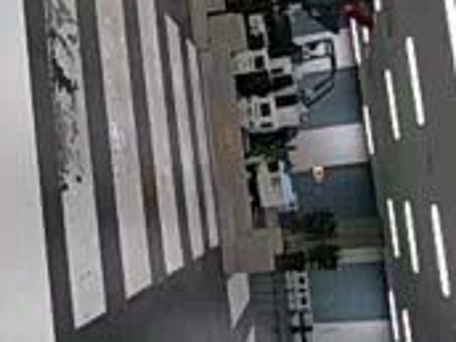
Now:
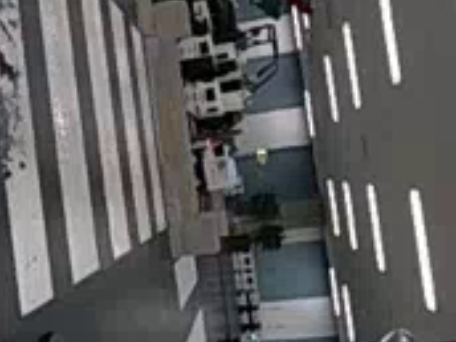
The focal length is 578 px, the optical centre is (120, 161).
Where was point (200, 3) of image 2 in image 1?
[255, 17]
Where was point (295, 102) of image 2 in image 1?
[353, 118]
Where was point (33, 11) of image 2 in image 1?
[91, 26]
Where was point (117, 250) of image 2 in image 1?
[170, 266]
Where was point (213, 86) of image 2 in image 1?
[268, 100]
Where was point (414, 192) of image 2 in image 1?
out of view
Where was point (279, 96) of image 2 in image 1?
[336, 112]
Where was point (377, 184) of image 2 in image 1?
[442, 204]
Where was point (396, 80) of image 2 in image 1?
out of view
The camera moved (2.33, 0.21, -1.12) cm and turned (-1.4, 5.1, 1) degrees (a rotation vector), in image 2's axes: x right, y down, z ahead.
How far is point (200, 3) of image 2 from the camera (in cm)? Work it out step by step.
In image 1: (255, 17)
Lens distortion: small
With the camera's turn undone = (255, 17) rotated by (1.4, -5.1, -1) degrees = (200, 3)
Parallax in x = 200 - 200 = 0 px, too small to triangulate
Estimated depth: about 920.6 cm
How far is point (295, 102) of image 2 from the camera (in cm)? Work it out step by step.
In image 1: (353, 118)
Lens distortion: small
With the camera's turn undone = (353, 118) rotated by (1.4, -5.1, -1) degrees = (295, 102)
Parallax in x = 295 - 295 = 0 px, too small to triangulate
Estimated depth: about 1510.1 cm
